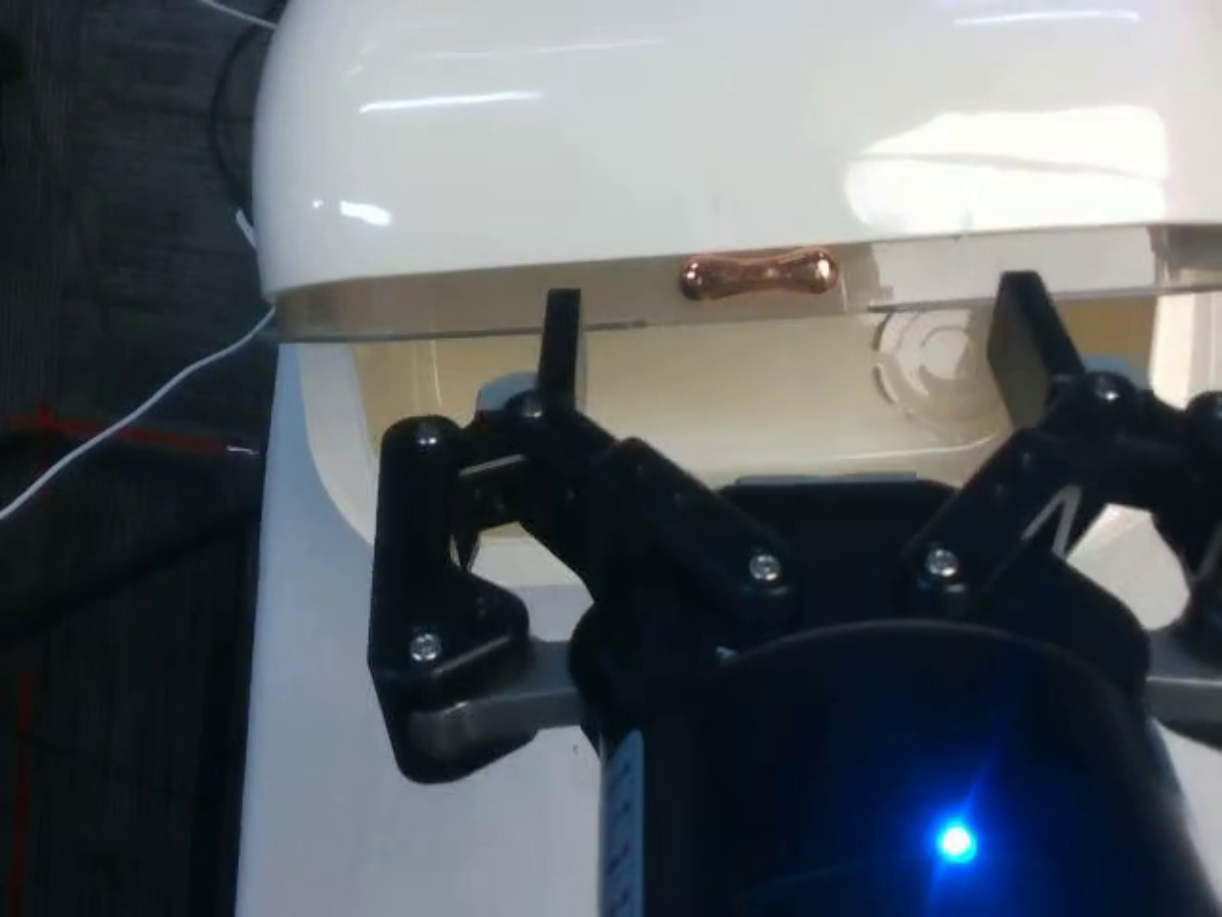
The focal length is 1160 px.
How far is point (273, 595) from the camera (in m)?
0.628
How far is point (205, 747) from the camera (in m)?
1.427
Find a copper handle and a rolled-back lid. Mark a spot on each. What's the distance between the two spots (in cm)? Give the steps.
Copper handle: pixel (757, 276), depth ≈ 31.8 cm
Rolled-back lid: pixel (728, 136), depth ≈ 31.6 cm
Offset across the image ≈ 3.8 cm
Depth offset = 31.8 − 31.6 = 0.2 cm
Distance = √(offset across the image² + depth offset²) = √(3.8² + 0.2²) = 3.8 cm
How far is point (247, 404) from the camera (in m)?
1.448
